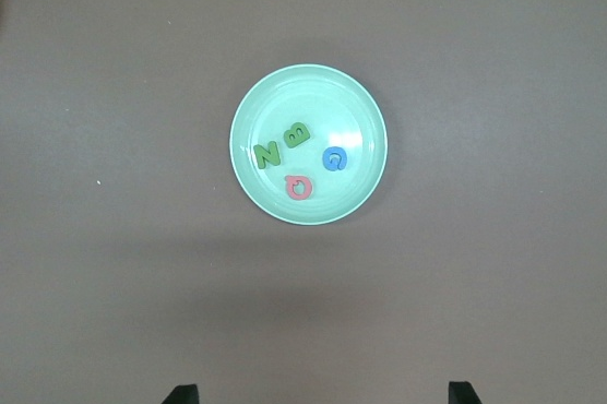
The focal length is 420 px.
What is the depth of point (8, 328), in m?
0.603
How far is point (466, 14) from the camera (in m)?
0.523
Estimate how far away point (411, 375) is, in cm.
59.3
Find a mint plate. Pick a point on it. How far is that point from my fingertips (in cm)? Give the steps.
Where the fingertips would meet: at (324, 390), depth: about 16.4 cm
Mint plate: at (311, 95), depth: about 53.9 cm
Ahead = object depth - fingertip depth = 53.9 - 16.4 = 37.5 cm
Right of the fingertips: about -4.1 cm
Down from the fingertips: about -24.0 cm
Distance = sqrt(ahead^2 + right^2 + down^2) = sqrt(37.5^2 + (-4.1)^2 + (-24.0)^2) = 44.7 cm
